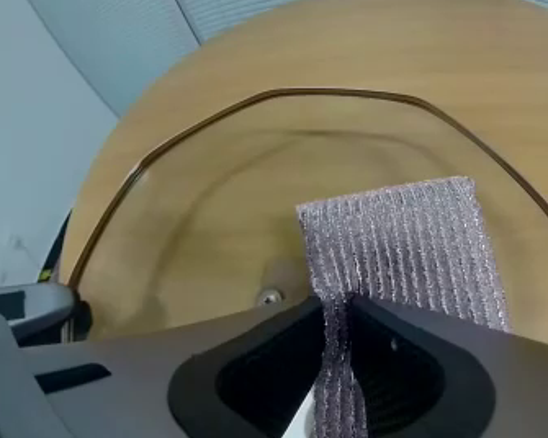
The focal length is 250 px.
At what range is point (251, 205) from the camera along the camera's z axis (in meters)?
0.229

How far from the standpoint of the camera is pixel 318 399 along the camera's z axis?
0.368ft

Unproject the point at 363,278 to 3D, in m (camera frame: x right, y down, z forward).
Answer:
(0.042, 0.030, 0.113)

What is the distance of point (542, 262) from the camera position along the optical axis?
107 mm

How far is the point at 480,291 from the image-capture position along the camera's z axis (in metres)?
0.093

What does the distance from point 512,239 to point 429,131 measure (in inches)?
4.79

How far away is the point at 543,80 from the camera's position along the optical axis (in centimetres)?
15.3

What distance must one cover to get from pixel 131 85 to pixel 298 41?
4.413 ft

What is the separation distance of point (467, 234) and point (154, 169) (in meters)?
0.346

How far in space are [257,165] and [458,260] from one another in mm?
199

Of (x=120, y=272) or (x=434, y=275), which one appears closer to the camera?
(x=434, y=275)

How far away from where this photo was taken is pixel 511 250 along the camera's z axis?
121mm

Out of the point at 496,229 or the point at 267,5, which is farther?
the point at 267,5

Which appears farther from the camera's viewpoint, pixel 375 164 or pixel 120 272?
pixel 120 272

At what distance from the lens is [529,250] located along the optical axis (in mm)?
114

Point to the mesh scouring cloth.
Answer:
[411, 242]

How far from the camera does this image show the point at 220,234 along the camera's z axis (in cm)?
22.8

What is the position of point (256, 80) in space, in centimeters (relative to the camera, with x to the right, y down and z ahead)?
(-3.4, -20.5, 34.2)
